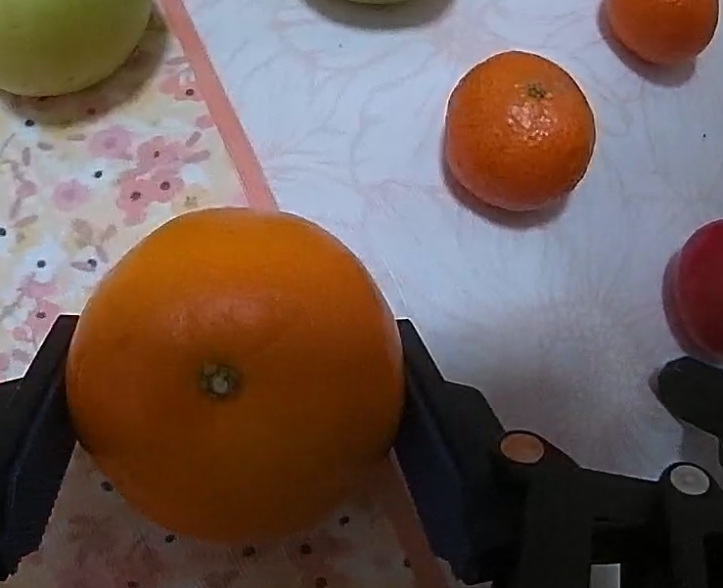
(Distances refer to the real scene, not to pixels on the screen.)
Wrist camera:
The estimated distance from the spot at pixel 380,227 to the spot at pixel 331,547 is 73 mm.
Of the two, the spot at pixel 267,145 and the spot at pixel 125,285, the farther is the spot at pixel 267,145.
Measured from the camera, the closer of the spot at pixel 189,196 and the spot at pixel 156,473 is the spot at pixel 156,473.
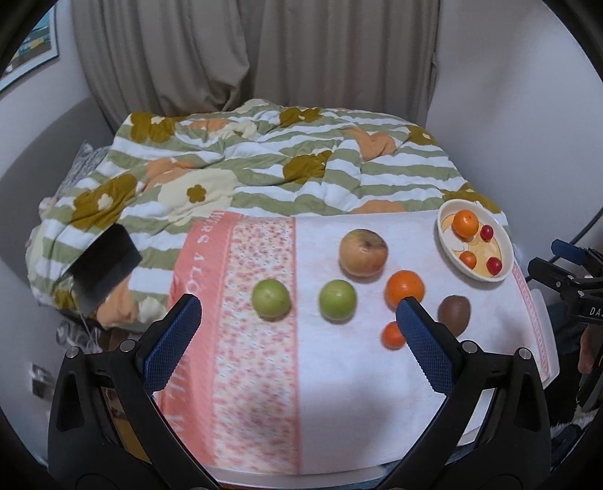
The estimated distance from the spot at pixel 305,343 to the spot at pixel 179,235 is 534 mm.
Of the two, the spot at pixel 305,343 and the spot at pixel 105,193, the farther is the spot at pixel 105,193.
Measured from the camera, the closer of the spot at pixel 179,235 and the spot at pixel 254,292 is the spot at pixel 254,292.
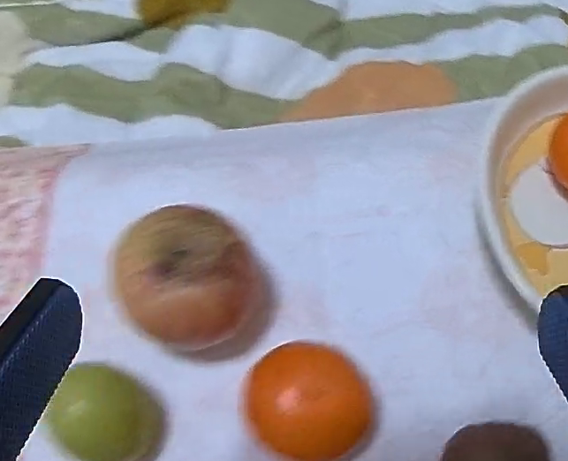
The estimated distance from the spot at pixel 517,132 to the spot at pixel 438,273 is 105 mm.
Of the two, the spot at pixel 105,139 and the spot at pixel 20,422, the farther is the spot at pixel 105,139.
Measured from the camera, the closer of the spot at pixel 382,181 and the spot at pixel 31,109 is the spot at pixel 382,181.
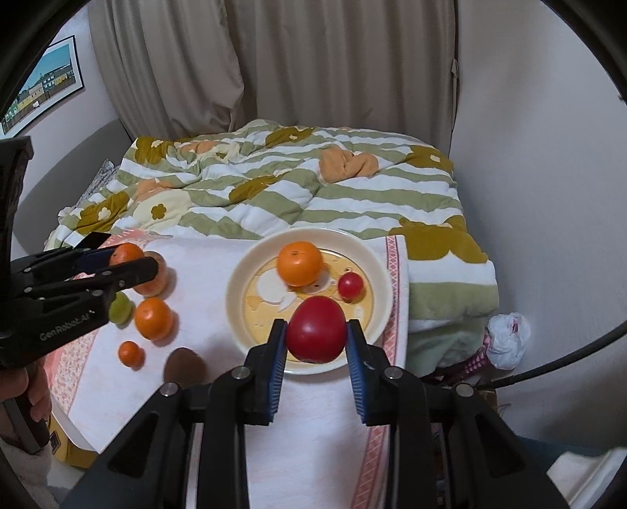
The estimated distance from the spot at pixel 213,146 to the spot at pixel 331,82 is 704 mm.
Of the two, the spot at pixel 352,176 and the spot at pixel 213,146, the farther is the spot at pixel 213,146.
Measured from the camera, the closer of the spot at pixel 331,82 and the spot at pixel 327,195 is the spot at pixel 327,195.
